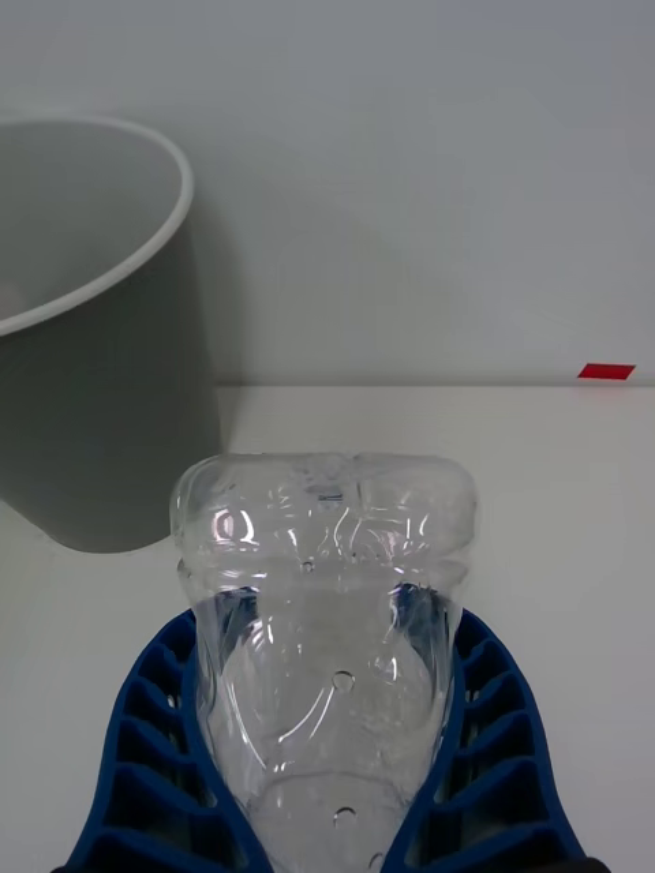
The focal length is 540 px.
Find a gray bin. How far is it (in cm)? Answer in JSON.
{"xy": [96, 394], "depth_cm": 26.2}
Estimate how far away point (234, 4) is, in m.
0.274
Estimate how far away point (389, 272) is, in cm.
40.3
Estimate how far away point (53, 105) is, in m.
0.317
